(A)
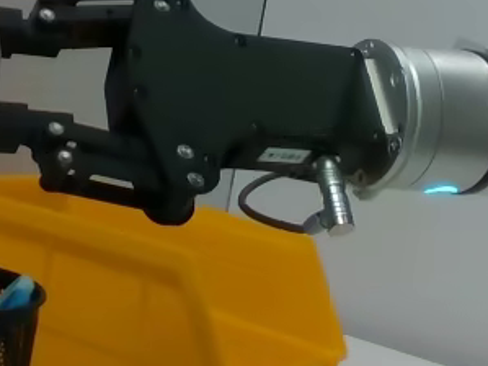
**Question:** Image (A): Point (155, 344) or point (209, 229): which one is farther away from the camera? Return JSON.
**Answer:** {"estimate": "point (209, 229)"}

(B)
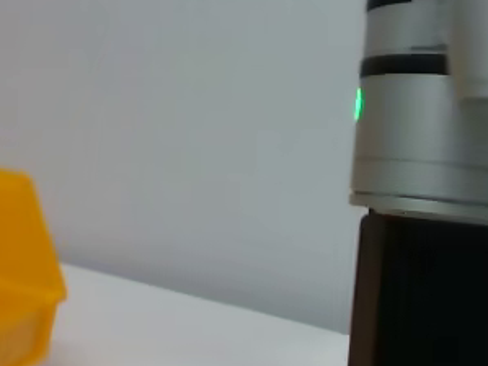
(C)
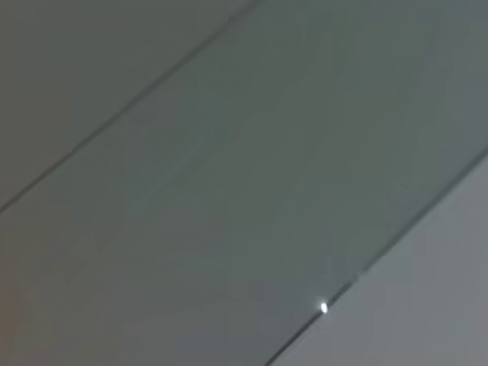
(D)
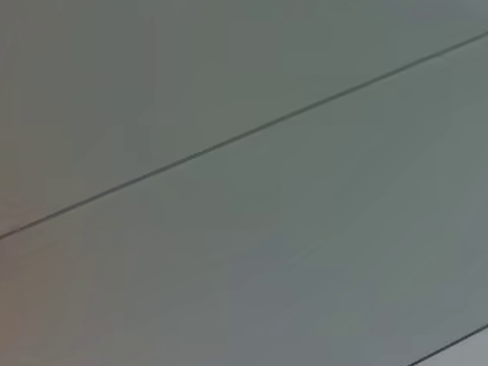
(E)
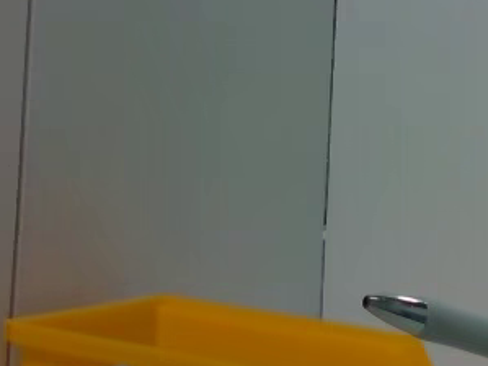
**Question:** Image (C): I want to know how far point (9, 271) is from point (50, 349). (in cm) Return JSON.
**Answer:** {"estimate_cm": 9.6}

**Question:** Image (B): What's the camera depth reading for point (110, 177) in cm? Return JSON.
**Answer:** {"estimate_cm": 88.6}

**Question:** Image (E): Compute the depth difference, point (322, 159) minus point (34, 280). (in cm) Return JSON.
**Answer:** {"estimate_cm": 32.1}

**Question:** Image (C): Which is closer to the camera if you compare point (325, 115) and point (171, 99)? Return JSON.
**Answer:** {"estimate": "point (171, 99)"}

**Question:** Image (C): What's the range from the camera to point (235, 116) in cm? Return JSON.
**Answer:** {"estimate_cm": 67.1}

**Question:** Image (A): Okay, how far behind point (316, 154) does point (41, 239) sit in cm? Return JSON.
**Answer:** {"estimate_cm": 16.3}

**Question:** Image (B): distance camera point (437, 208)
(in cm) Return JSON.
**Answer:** {"estimate_cm": 33.2}

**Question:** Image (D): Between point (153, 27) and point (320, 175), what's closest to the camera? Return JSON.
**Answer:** {"estimate": "point (153, 27)"}

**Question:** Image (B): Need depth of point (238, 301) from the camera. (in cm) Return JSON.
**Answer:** {"estimate_cm": 88.2}

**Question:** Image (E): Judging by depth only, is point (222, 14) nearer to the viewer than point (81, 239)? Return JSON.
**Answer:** {"estimate": false}

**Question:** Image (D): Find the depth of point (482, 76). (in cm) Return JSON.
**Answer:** {"estimate_cm": 68.0}

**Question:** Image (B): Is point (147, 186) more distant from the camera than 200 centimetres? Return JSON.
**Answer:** {"estimate": false}

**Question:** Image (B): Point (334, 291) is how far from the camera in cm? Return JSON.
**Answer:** {"estimate_cm": 87.0}

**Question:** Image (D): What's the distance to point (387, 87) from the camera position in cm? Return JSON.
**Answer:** {"estimate_cm": 63.6}

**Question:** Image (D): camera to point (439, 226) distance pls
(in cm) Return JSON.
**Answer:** {"estimate_cm": 79.5}

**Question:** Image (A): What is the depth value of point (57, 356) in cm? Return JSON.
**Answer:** {"estimate_cm": 52.5}

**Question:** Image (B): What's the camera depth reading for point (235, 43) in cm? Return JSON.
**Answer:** {"estimate_cm": 85.4}

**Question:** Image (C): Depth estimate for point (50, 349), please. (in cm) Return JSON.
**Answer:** {"estimate_cm": 67.6}

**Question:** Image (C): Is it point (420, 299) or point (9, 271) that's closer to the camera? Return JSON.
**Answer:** {"estimate": "point (9, 271)"}

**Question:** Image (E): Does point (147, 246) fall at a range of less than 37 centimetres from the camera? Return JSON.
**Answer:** {"estimate": false}

